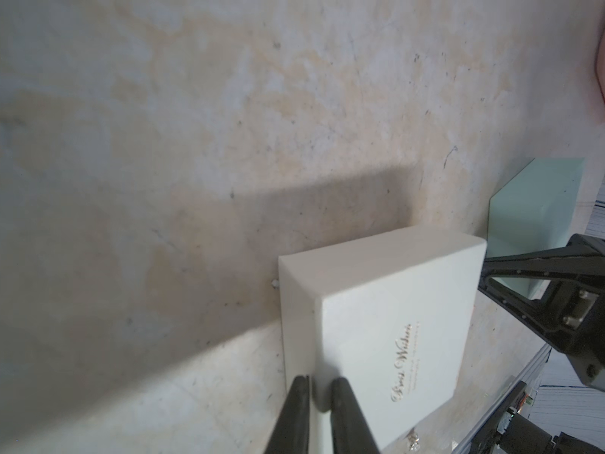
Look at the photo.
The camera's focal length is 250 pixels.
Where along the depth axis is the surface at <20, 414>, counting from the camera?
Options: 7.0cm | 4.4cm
7.0cm

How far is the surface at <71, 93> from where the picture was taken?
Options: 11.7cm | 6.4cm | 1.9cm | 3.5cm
6.4cm

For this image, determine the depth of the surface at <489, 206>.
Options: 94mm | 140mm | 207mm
207mm

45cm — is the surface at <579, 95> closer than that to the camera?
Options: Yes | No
Yes

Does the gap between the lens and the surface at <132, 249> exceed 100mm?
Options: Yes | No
No

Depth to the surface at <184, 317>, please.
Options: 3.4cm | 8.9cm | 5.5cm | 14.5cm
8.9cm

